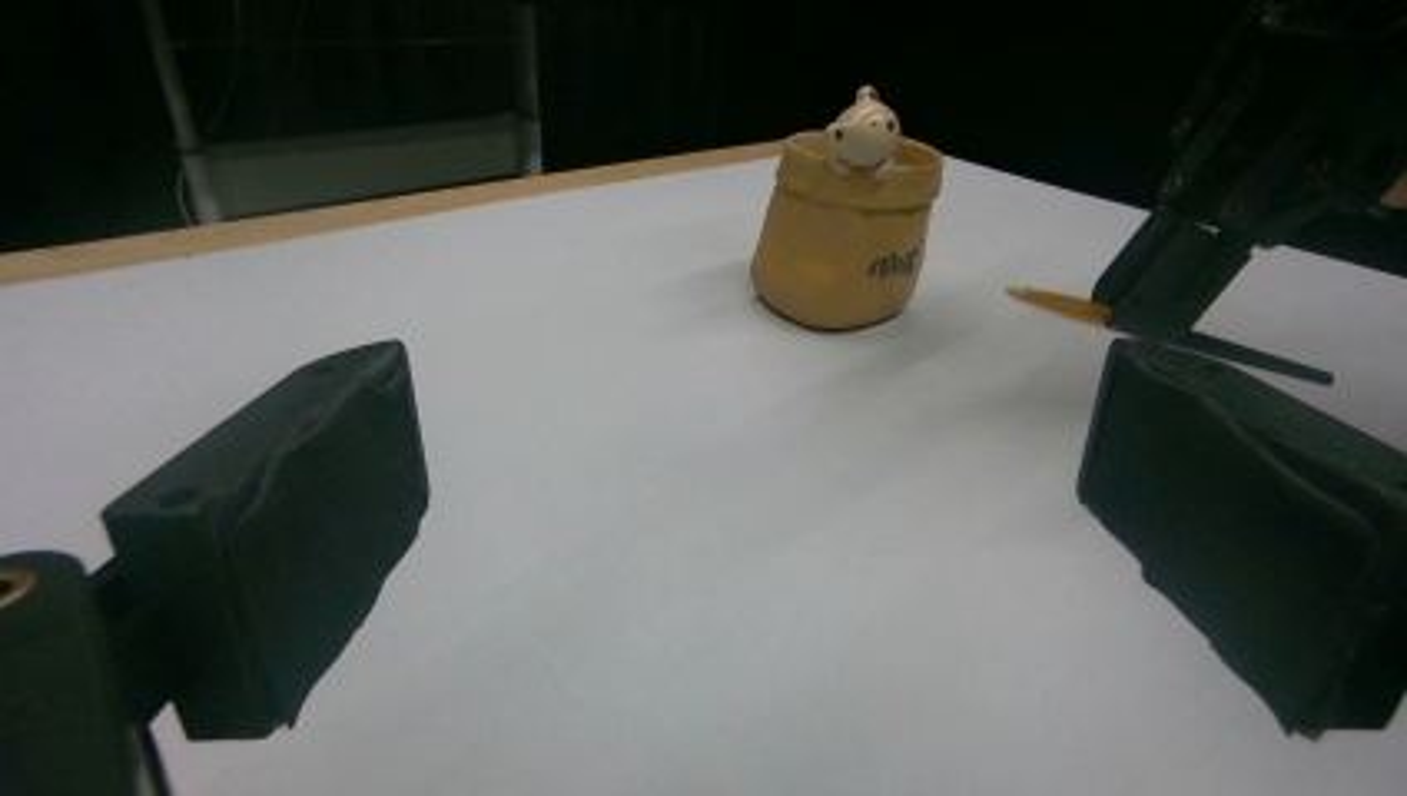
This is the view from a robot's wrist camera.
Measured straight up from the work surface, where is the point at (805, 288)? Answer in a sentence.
Its height is 0.8 inches.

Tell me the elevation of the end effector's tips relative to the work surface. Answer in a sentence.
The tips are 4.0 inches up.

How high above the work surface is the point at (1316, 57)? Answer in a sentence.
It's 5.5 inches up.

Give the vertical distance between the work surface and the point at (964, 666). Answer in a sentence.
It's 0.0 inches up.

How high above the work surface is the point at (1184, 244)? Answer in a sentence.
It's 3.4 inches up.

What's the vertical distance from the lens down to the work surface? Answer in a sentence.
The camera is at 6.2 inches.

